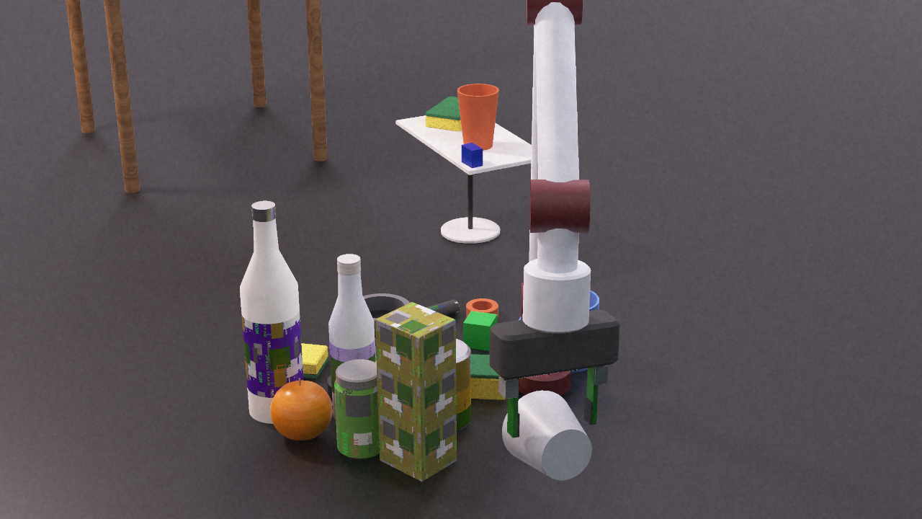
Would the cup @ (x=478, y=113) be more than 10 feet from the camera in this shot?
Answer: No.
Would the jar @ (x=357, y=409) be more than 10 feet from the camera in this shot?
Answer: No.
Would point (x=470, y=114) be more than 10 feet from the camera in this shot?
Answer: No.
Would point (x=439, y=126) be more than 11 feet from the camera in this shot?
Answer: No.
